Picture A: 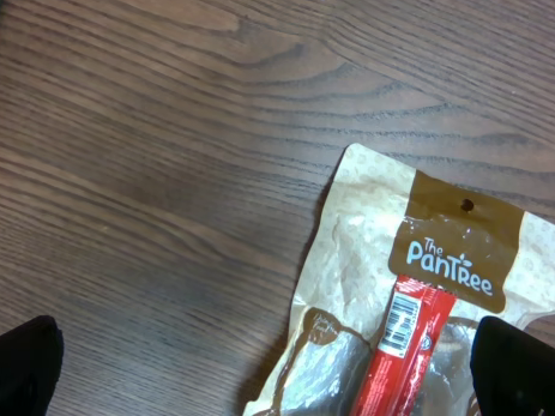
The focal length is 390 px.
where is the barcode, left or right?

right

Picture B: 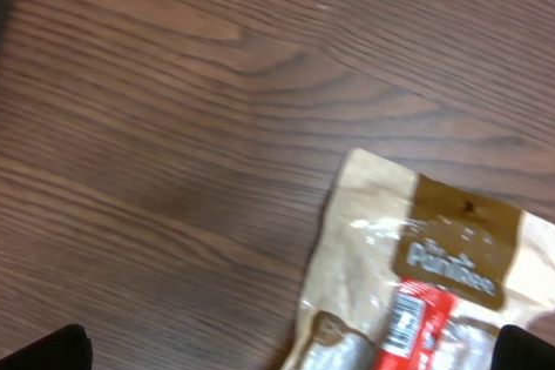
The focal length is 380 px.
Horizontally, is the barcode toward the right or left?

right

